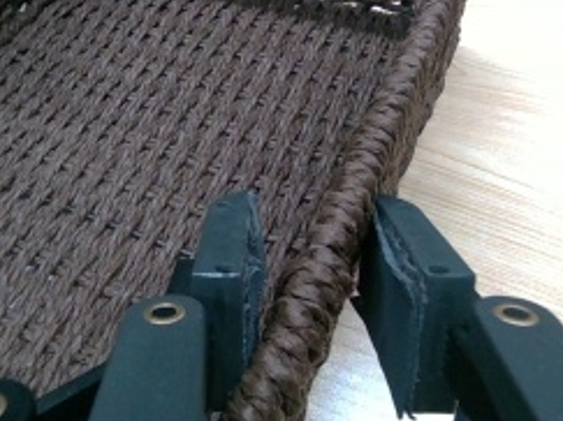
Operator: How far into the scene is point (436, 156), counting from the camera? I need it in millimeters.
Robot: 249 mm
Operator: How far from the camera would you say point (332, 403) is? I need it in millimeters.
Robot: 184 mm
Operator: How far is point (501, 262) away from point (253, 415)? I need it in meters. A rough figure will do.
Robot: 0.17 m
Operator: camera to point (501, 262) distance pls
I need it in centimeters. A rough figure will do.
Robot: 21 cm
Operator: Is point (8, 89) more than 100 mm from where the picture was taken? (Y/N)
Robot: Y
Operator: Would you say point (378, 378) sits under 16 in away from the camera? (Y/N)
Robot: Y
